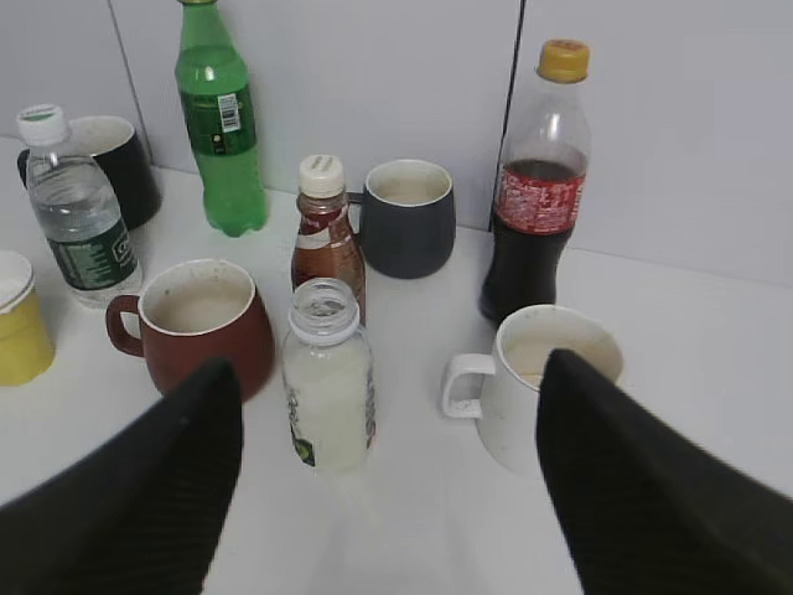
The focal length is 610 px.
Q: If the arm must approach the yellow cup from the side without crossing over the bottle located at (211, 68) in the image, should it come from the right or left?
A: Left
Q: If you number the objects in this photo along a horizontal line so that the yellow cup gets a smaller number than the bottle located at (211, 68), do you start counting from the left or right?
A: Left
